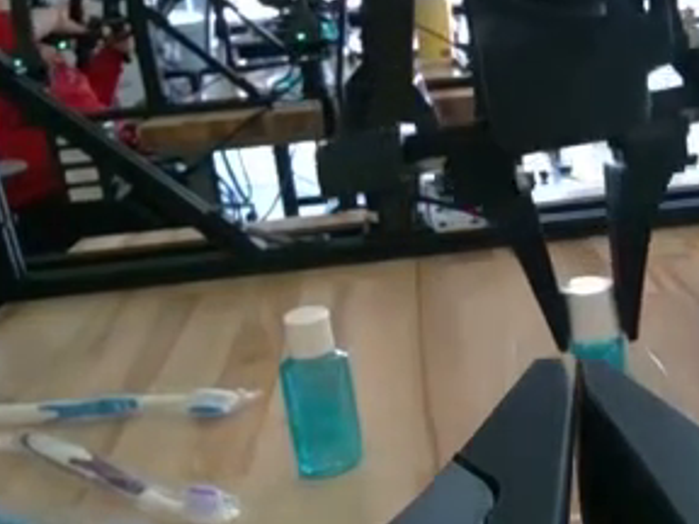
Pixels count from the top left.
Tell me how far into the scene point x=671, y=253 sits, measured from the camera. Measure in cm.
64.4 centimeters
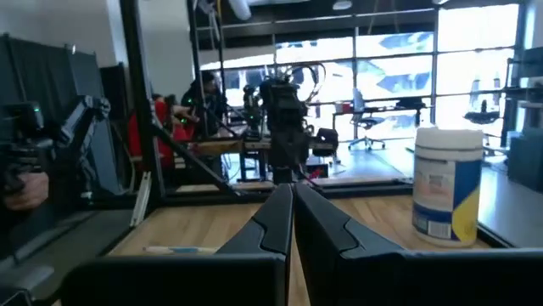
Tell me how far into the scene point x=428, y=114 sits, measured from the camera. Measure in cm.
422.6 centimeters
